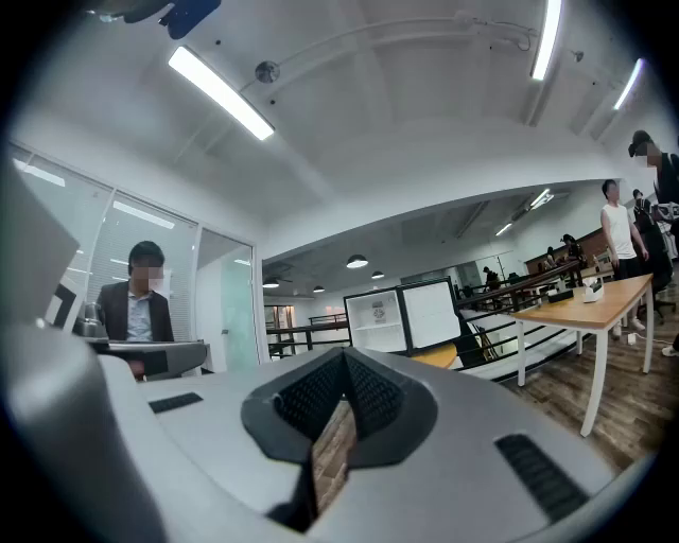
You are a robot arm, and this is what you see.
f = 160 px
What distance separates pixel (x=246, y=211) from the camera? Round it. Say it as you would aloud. Two hundred thirty-seven centimetres.
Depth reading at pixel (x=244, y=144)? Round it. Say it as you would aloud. One hundred eighty-three centimetres.
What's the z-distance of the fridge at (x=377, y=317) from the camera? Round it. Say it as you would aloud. One hundred twenty-five centimetres.
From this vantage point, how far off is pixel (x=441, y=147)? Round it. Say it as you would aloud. One hundred seventy-three centimetres.
